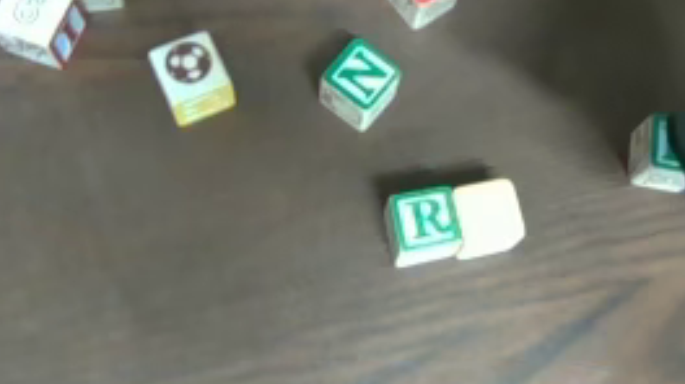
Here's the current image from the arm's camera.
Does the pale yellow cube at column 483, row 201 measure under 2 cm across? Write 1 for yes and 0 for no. 0
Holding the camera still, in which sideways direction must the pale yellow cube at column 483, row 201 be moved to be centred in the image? left
